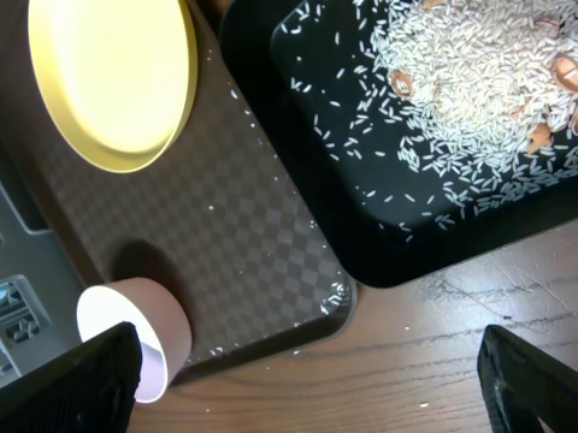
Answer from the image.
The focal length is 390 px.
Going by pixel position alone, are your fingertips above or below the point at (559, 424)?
Above
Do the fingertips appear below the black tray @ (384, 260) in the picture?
Yes
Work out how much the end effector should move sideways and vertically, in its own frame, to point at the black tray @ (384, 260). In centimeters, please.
Right by 5.0 centimeters, down by 5.9 centimeters
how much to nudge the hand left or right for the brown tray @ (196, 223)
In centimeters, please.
Left by 9.3 centimeters
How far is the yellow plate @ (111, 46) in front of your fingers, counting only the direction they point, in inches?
10.8 inches
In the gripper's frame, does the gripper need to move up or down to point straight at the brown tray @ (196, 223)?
Down
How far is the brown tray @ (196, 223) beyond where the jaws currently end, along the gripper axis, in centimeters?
22.5 centimeters
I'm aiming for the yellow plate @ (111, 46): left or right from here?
Left
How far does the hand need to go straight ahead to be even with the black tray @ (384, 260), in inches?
5.7 inches
